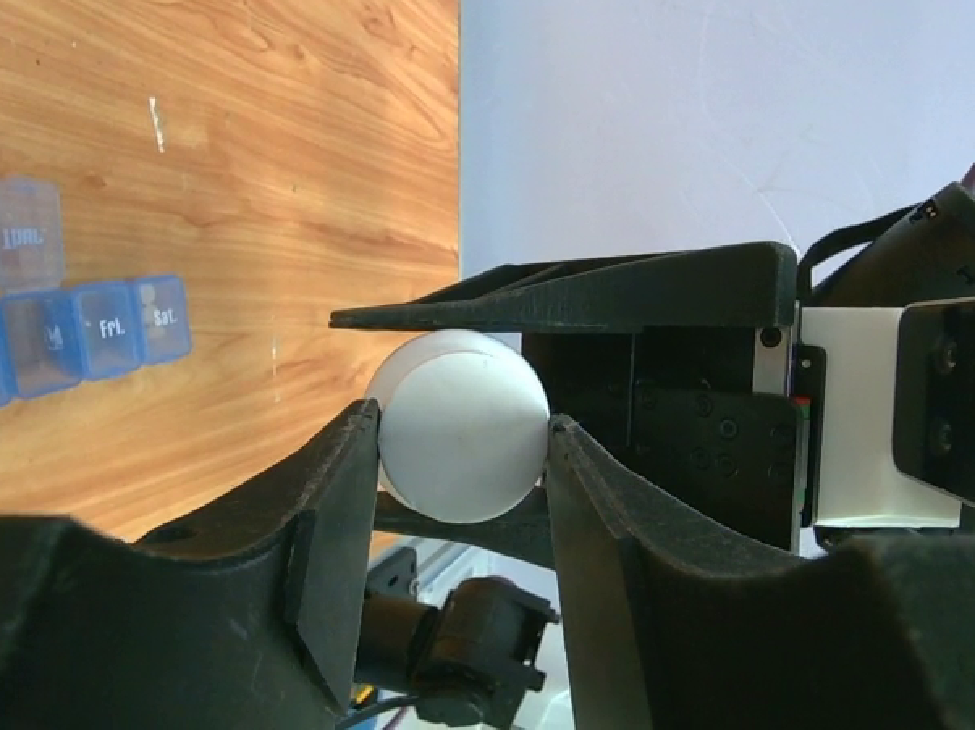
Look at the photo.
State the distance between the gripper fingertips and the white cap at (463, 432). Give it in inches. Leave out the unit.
0.4
